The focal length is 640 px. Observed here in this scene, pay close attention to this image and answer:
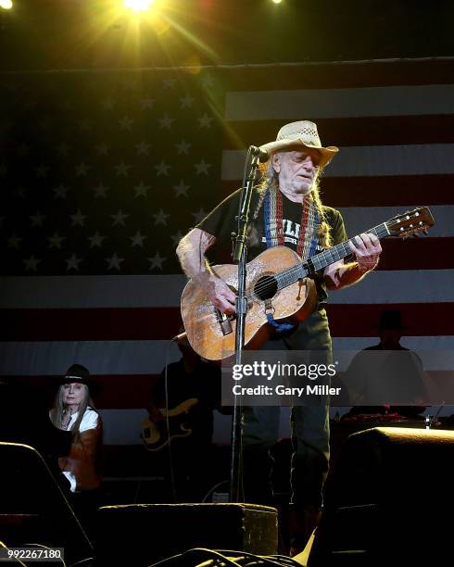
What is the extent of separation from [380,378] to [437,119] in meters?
2.53

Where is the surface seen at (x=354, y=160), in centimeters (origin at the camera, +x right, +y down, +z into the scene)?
(118, -113, 591)

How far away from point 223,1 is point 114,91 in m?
1.56

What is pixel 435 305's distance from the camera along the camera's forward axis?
542 cm

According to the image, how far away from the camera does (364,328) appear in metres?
5.43

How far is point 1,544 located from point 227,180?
4956 millimetres

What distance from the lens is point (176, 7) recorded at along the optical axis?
5535 millimetres

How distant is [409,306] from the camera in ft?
17.8

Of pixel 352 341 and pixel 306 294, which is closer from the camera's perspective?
pixel 306 294

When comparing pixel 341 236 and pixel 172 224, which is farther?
pixel 172 224

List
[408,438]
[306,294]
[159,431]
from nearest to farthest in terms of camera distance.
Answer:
[408,438] < [306,294] < [159,431]

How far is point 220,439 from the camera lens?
17.3ft

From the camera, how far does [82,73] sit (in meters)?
6.54

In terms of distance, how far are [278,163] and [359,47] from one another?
9.85 ft

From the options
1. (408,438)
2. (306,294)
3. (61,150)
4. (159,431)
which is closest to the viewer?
(408,438)

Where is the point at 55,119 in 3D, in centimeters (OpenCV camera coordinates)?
(-172, -164, 641)

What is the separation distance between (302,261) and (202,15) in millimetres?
3377

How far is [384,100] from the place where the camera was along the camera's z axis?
238 inches

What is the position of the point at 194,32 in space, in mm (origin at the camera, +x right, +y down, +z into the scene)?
(-305, -2323, 5926)

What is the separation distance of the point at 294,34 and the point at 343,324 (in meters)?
2.72

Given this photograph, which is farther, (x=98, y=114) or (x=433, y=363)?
(x=98, y=114)

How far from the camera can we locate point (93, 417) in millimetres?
4914

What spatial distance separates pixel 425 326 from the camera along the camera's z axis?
5.36 metres
